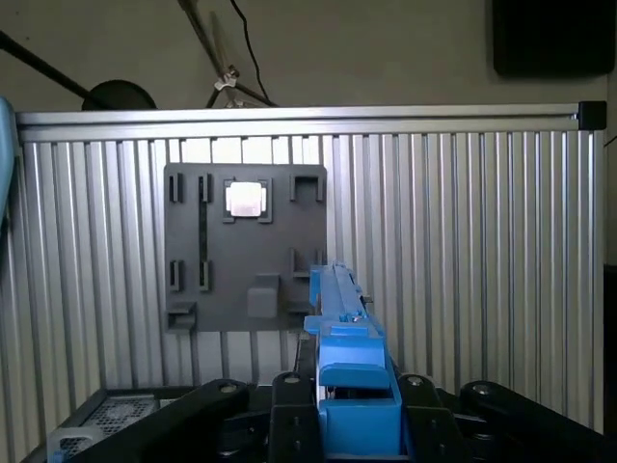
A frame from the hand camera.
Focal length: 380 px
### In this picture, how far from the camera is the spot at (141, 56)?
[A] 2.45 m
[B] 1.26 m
[B]

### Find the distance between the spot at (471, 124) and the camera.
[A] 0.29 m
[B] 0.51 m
[B]

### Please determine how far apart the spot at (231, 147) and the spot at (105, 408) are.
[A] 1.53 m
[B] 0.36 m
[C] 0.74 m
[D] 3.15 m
[B]

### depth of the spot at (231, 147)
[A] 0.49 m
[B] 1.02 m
[A]

